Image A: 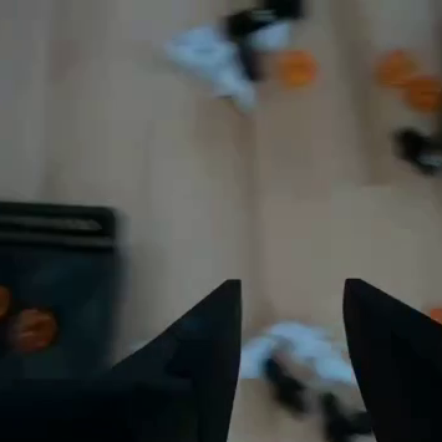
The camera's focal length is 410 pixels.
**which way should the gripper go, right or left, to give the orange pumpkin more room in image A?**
left

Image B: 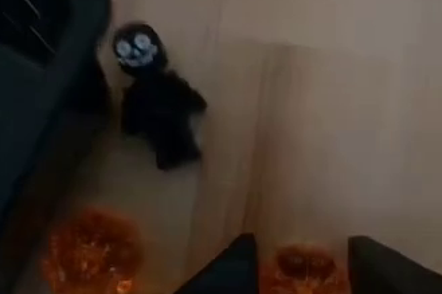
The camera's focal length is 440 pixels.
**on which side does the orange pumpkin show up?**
right

